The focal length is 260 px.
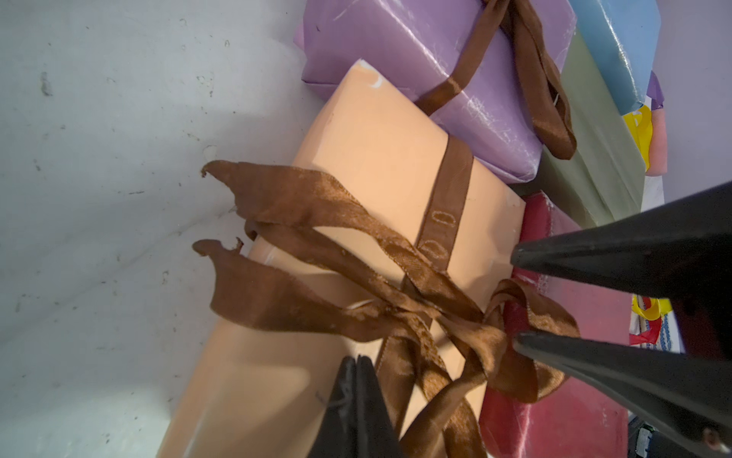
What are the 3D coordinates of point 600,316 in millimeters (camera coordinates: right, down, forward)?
(158, 56, 169)

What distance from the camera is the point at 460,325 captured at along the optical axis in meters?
0.104

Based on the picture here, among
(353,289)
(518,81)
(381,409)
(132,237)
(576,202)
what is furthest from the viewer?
(576,202)

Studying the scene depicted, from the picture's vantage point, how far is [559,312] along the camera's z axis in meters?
0.119

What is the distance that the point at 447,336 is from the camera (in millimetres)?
113

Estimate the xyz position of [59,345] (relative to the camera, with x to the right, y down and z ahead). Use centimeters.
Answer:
(-12.5, 4.6, 10.6)

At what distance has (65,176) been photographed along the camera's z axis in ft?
0.362

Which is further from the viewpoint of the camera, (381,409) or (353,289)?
(353,289)

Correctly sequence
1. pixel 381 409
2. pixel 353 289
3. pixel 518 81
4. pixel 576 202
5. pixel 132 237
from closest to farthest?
1. pixel 381 409
2. pixel 353 289
3. pixel 132 237
4. pixel 518 81
5. pixel 576 202

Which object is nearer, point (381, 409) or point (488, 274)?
point (381, 409)

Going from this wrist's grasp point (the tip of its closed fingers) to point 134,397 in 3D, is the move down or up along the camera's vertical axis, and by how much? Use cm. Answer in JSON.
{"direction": "down", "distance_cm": 2.2}

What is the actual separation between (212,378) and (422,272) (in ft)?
0.271

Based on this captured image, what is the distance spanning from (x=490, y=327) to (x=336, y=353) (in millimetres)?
64

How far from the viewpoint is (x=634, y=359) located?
8.6 cm

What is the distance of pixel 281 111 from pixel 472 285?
5.58 inches

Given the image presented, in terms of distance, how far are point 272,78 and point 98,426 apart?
0.179 metres

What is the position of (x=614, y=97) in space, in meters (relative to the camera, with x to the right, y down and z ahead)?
(0.240, -0.113, 0.242)

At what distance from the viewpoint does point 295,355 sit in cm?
8.9

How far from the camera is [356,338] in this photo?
0.095 m

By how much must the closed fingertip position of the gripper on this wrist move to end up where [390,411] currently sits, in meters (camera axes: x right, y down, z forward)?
(0.012, 0.019, 0.007)

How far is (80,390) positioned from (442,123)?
199 millimetres

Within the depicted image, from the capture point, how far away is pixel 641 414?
10.2cm

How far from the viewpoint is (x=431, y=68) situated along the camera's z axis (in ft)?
0.372

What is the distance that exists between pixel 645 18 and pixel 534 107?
0.254 meters

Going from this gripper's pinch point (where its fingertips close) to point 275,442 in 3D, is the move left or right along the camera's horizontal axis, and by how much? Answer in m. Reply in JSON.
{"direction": "left", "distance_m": 0.028}

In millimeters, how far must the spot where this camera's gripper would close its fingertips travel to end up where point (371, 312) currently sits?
20

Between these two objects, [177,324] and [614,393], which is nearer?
[614,393]
